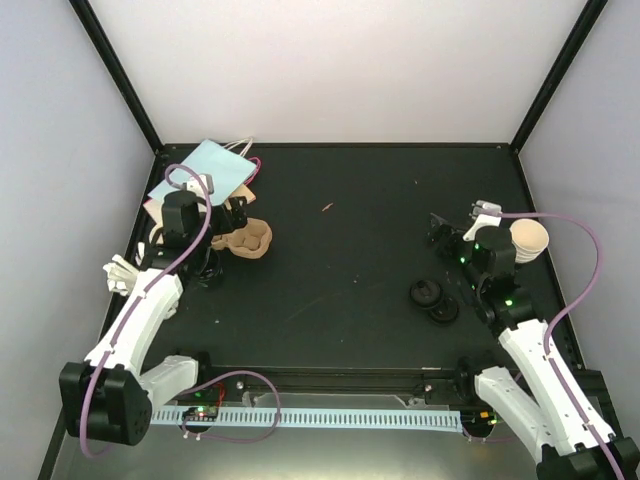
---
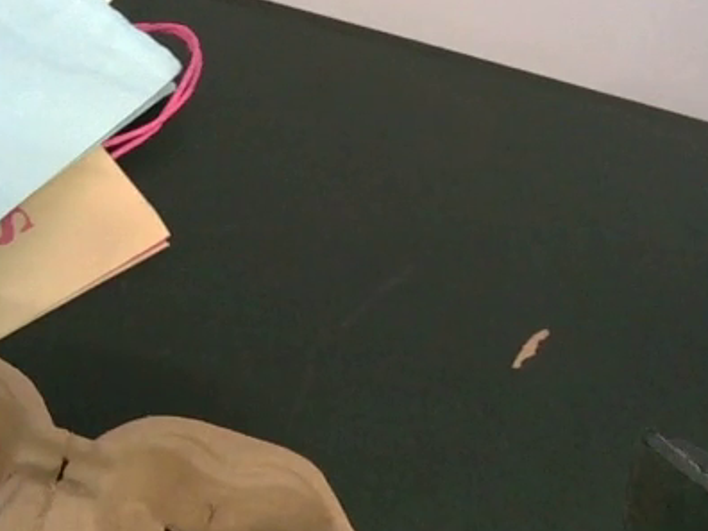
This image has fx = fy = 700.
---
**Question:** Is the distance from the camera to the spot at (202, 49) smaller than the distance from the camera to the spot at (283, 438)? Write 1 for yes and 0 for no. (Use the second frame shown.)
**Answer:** 0

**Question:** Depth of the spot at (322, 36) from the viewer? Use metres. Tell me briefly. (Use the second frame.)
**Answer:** Looks like 0.499 m.

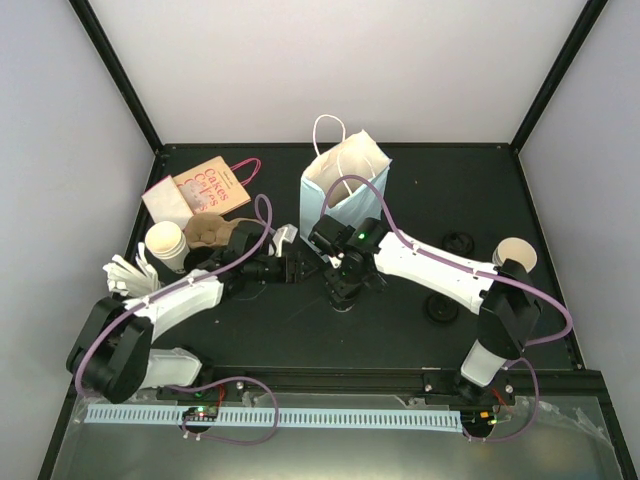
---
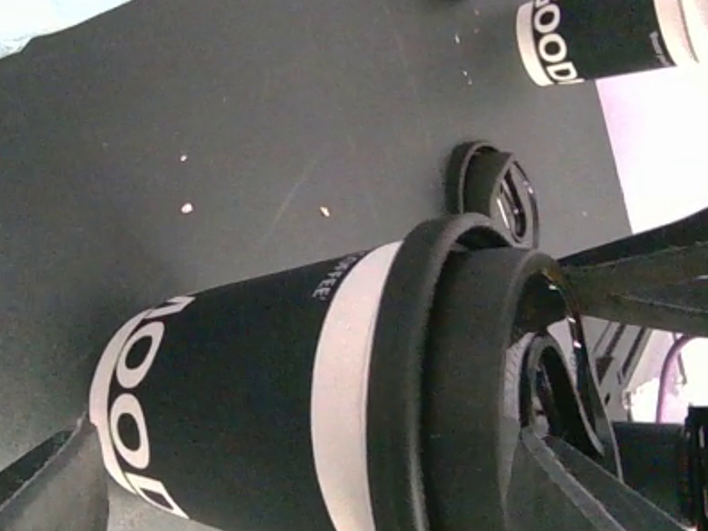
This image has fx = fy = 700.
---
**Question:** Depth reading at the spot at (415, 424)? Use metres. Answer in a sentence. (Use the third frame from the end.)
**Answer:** It's 0.365 m away.

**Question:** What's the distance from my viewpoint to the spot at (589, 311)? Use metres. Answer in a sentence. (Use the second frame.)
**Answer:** The spot at (589, 311) sits about 0.458 m away.

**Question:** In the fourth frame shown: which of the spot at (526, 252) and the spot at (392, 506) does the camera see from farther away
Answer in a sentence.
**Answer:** The spot at (526, 252) sits farther back.

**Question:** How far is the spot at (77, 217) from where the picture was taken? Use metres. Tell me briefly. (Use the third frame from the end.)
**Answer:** Roughly 0.338 m.

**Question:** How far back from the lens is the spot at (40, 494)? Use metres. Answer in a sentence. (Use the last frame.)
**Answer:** That's 0.072 m.

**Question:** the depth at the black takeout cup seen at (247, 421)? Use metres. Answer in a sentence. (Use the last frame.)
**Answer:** It's roughly 0.149 m from the lens.

